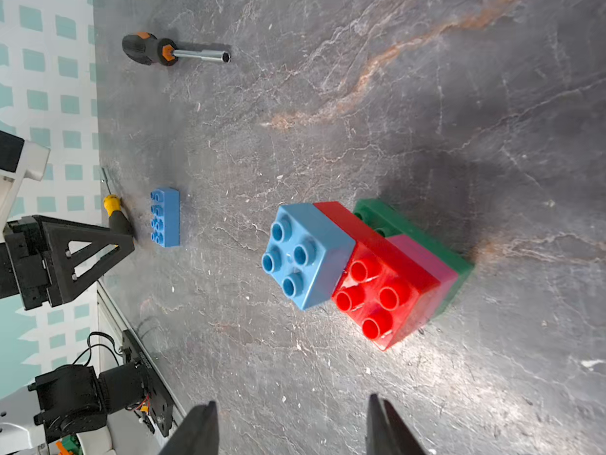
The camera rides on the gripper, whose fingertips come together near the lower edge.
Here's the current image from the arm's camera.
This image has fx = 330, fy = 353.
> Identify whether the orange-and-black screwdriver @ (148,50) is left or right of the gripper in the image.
Left
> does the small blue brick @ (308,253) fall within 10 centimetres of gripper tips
Yes
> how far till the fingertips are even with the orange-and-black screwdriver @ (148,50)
About 34.8 centimetres
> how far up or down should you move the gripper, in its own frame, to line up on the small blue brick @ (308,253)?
Up 2.6 centimetres
